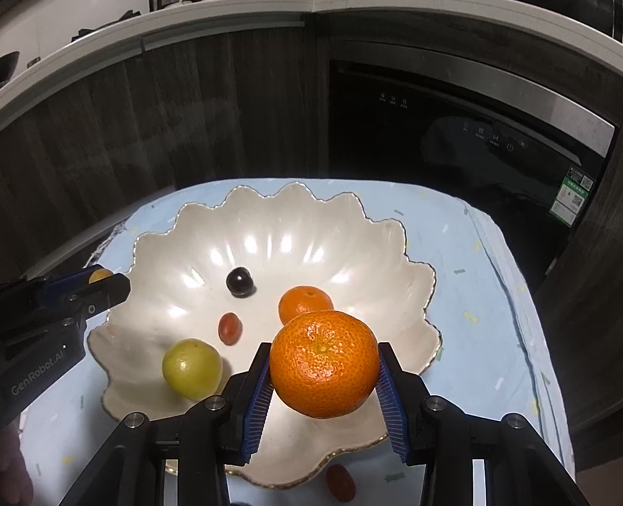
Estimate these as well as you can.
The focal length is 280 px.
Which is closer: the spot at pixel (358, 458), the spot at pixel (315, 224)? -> The spot at pixel (358, 458), I think.
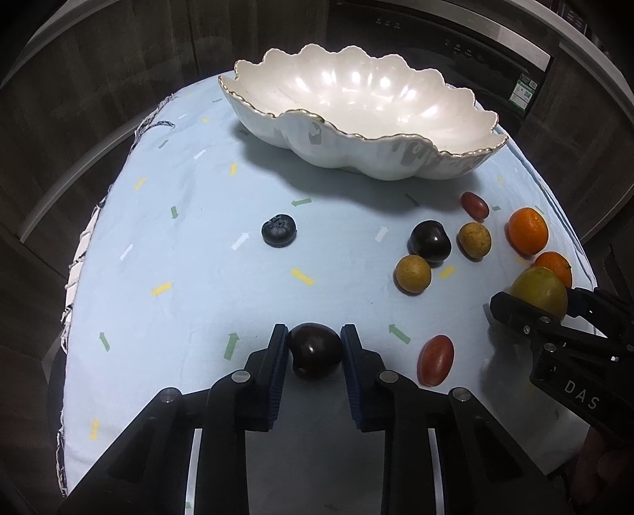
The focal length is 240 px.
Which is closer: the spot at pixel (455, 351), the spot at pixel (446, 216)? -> The spot at pixel (455, 351), I think.
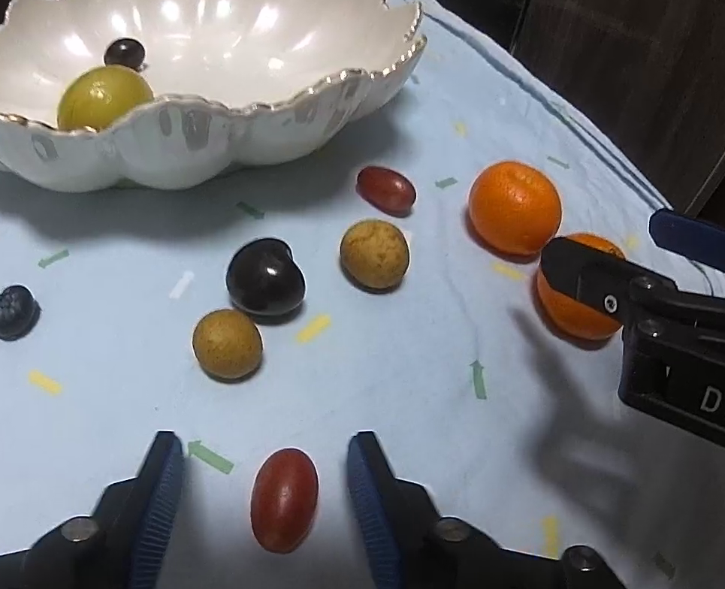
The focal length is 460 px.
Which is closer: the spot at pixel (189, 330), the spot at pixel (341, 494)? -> The spot at pixel (341, 494), I think.
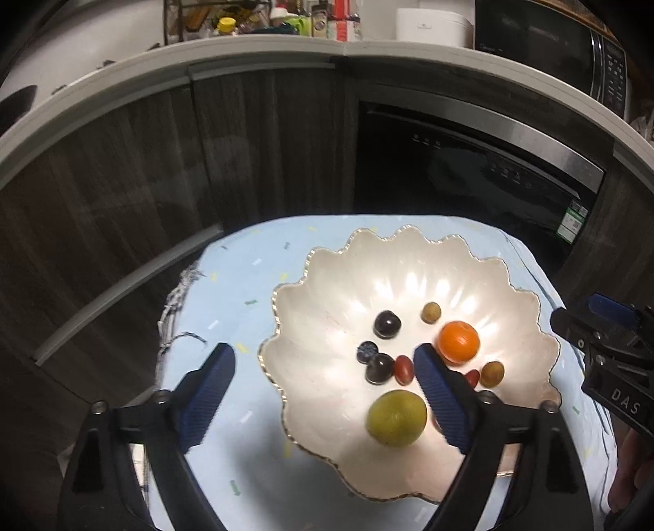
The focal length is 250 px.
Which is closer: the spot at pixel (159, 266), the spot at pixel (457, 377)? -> The spot at pixel (457, 377), I think.
